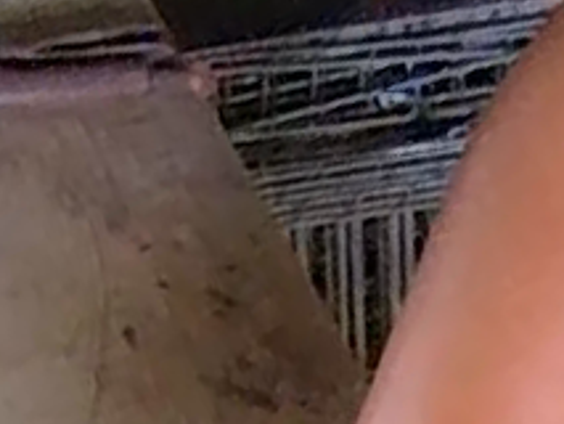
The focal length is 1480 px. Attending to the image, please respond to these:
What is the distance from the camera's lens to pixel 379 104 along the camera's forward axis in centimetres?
113.4

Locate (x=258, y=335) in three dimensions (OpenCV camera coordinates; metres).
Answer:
(-0.009, 0.046, 0.559)

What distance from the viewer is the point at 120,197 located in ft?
1.97

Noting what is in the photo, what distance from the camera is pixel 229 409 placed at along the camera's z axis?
0.53 meters

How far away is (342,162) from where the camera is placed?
106.2 cm

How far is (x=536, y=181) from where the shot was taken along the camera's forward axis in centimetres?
41.0

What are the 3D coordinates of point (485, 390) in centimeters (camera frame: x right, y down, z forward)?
(5.2, 4.6, 39.6)

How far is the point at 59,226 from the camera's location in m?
0.58

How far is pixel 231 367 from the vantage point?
1.793ft

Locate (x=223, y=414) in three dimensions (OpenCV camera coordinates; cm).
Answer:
(-2.1, 7.1, 52.8)

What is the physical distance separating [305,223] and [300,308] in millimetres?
439

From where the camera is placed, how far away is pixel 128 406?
20.73 inches

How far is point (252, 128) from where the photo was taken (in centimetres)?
109.4
